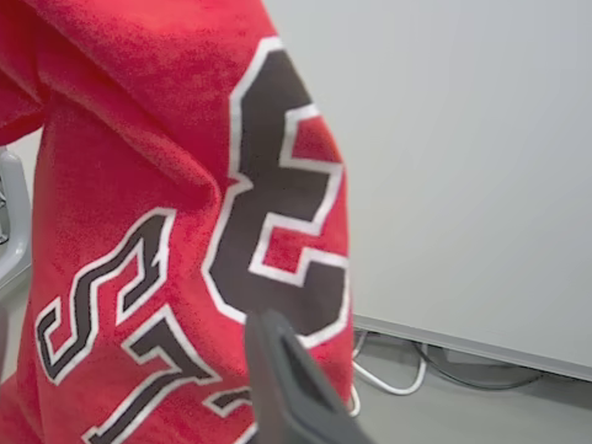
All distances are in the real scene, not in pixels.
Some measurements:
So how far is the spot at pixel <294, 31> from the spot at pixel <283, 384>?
64.1 cm
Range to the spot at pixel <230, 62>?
12.7 cm
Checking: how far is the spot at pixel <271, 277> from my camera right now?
13.8 cm
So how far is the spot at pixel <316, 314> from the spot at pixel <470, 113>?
58.5 cm
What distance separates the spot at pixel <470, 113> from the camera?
68.7 cm
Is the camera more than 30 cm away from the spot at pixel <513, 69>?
Yes
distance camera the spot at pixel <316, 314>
14.0 cm
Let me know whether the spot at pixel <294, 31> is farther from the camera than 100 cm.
No
